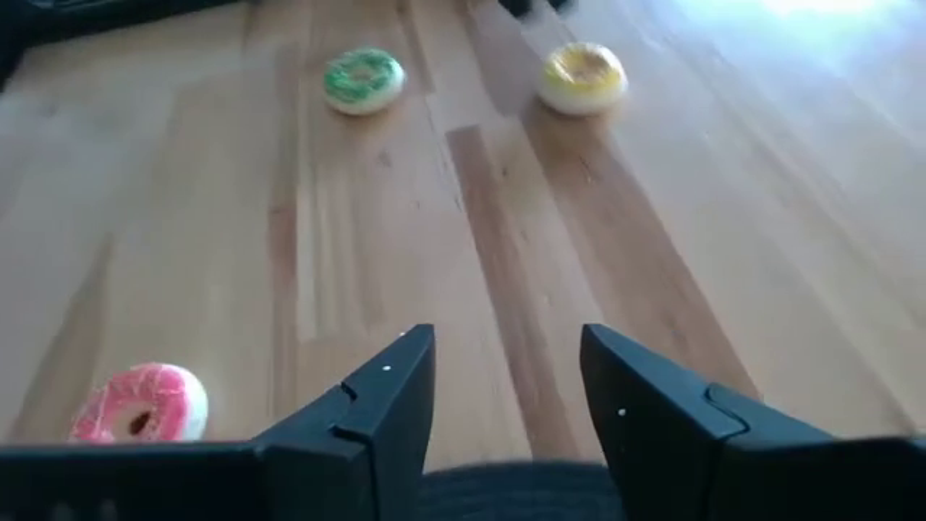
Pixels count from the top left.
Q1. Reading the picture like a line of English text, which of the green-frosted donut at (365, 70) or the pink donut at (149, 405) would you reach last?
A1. the green-frosted donut

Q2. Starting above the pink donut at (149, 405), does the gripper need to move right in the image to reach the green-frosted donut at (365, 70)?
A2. yes

